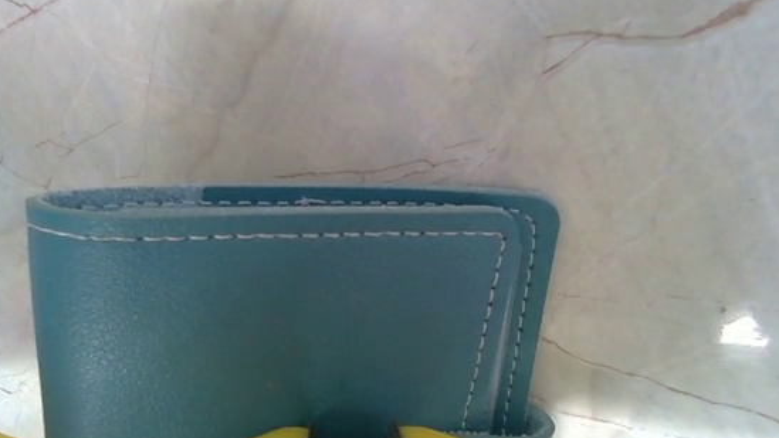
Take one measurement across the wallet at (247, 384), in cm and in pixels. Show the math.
Actual span ≈ 7.9 cm
Endpoints: (41, 384), (528, 384)
Span in pixels = 528 − 41 = 487 px
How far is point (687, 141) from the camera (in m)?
0.081
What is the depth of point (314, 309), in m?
0.083
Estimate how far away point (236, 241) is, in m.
0.077
